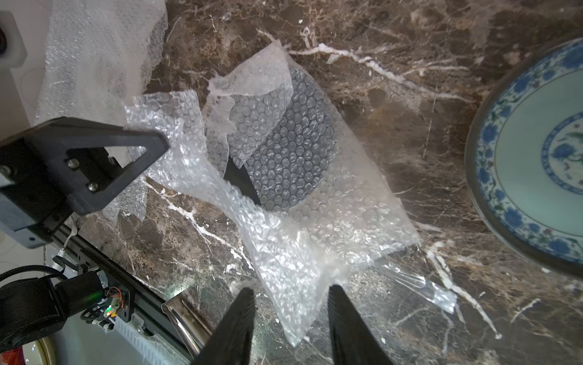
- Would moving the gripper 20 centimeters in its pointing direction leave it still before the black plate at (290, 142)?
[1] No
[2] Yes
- 1
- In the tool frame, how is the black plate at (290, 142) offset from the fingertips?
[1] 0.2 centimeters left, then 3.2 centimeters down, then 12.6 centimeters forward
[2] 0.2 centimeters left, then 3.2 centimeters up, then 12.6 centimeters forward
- 2
